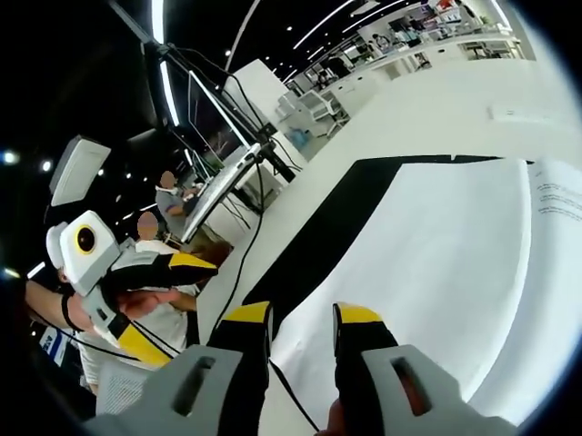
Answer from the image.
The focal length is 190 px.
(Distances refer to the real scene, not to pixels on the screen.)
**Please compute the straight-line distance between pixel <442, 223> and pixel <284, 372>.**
205 mm

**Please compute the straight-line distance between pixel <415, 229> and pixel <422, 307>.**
79 mm

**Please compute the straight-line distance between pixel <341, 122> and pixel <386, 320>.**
3322 mm

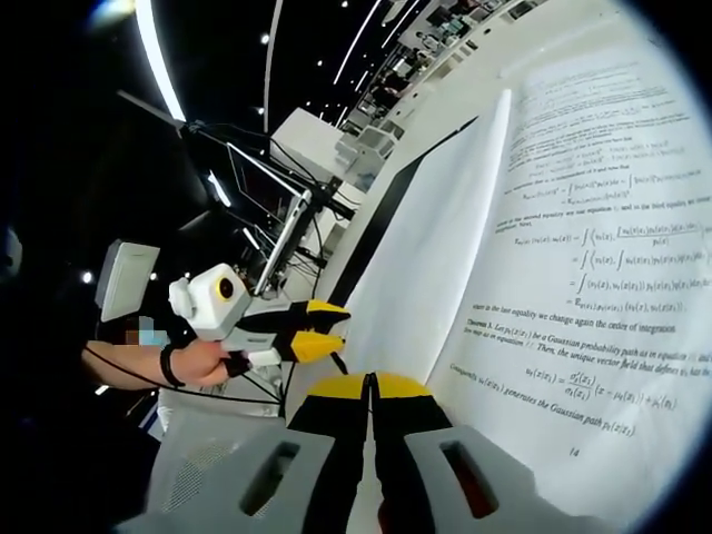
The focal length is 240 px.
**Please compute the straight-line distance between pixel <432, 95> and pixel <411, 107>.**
1890 mm

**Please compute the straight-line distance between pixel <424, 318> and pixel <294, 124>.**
5064 mm

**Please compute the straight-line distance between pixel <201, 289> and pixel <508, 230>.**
261 mm

